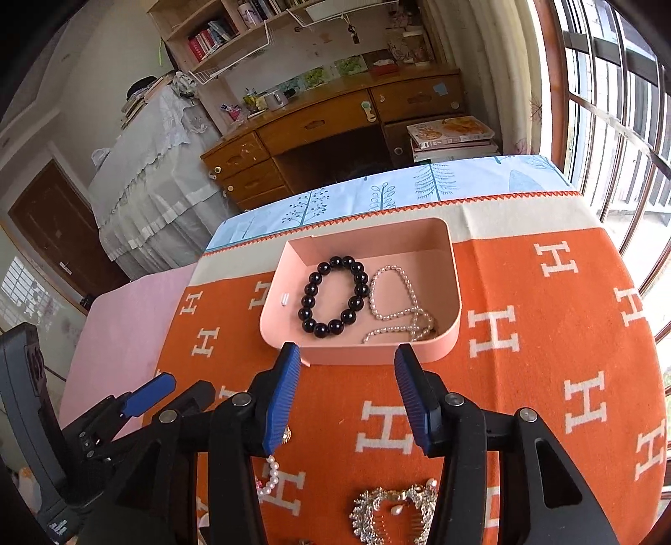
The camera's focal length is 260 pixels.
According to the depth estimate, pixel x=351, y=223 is 410 mm from the camera.
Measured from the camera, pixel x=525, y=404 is 176 mm away.
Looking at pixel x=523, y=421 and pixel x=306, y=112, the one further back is pixel x=306, y=112.
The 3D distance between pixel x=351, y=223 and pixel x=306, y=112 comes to 964 mm.
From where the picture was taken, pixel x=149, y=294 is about 872 mm away.
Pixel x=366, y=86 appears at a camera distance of 896 mm.
